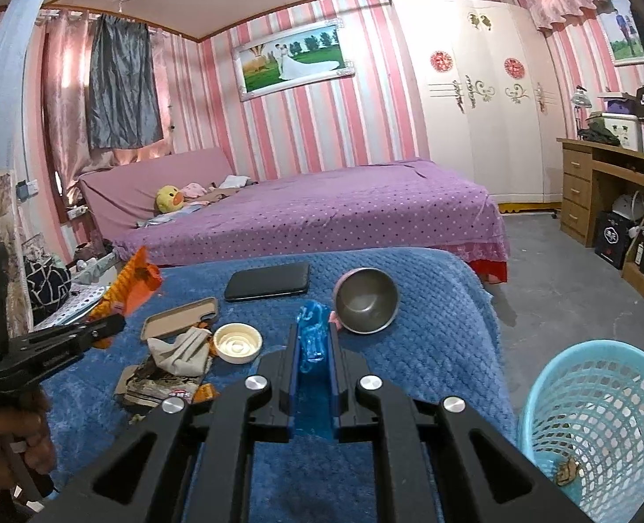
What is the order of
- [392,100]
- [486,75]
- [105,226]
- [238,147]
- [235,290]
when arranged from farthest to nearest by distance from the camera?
[238,147], [392,100], [486,75], [105,226], [235,290]

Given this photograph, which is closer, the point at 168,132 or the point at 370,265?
the point at 370,265

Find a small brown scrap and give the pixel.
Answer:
[569,468]

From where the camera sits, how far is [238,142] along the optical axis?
288.7 cm

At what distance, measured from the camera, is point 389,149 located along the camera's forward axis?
263.8 centimetres

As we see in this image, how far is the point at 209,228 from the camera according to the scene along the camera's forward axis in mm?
1206

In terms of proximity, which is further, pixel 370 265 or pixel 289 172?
pixel 289 172

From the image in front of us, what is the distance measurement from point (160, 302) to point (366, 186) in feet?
3.604

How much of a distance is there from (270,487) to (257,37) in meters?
3.549

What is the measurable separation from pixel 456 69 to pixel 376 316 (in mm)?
2414

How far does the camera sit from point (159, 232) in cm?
136.8

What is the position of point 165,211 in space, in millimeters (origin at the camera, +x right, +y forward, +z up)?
(-1190, 1809, 387)

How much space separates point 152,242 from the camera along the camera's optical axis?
1292 millimetres

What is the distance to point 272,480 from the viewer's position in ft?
0.539

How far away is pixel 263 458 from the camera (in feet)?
0.608

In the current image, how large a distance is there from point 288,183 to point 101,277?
1606mm

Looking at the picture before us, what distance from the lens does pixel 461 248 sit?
95.8 cm

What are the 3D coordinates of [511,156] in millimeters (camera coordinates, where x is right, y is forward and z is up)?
(1692, 1852, 925)

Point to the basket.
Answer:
(593, 416)
